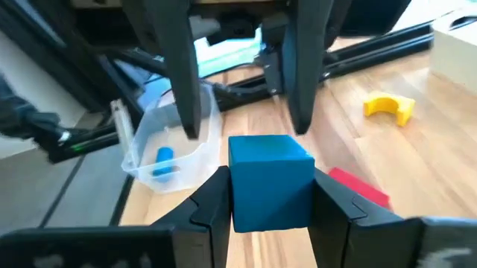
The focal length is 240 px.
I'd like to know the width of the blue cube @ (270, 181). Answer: ~3.0 cm
